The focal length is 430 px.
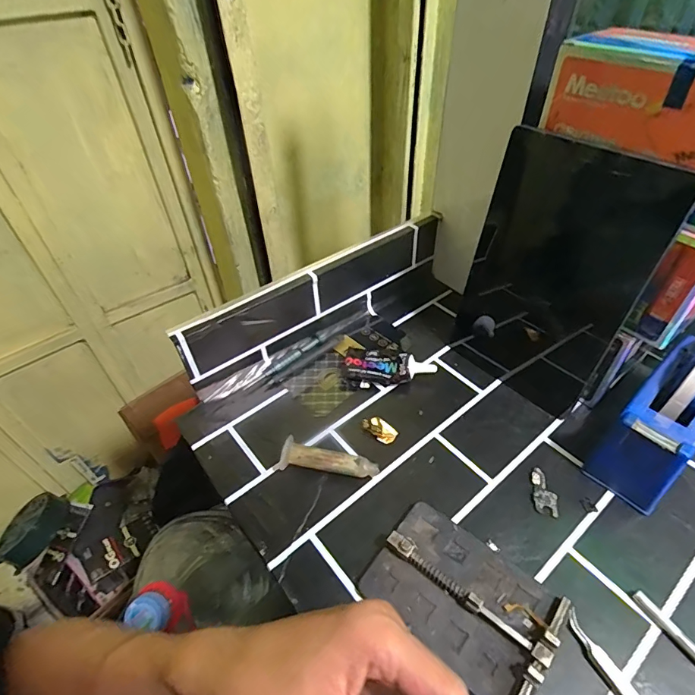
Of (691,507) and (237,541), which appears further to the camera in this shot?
(237,541)

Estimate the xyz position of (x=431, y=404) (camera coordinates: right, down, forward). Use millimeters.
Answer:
(87, 59, 447)

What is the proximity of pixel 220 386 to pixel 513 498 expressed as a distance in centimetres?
30.6

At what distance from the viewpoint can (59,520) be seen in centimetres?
97.2

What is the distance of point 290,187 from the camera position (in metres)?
0.86

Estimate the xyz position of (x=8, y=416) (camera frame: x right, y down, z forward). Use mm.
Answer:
(-709, 145, 899)

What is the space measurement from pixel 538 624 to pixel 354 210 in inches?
34.56

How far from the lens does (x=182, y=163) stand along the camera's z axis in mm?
886

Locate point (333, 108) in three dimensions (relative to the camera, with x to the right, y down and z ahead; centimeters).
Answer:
(-2.8, -47.0, 84.6)

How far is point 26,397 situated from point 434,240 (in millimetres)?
894

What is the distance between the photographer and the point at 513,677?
0.28 m

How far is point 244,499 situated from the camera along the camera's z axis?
0.38 meters

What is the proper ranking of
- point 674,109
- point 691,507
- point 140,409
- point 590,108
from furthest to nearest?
point 140,409 > point 691,507 > point 590,108 > point 674,109

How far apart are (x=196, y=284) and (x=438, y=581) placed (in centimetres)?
87.8

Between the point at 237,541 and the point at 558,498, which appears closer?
the point at 558,498

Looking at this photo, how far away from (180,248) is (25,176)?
0.980 feet

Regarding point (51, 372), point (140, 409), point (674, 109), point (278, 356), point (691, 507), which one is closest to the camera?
point (674, 109)

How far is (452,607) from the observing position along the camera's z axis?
0.31 meters

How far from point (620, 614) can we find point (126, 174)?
985 mm

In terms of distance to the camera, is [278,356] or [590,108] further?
[278,356]

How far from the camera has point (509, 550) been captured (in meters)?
0.34

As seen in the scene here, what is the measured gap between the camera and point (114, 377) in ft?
3.33

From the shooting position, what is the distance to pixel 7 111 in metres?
0.63
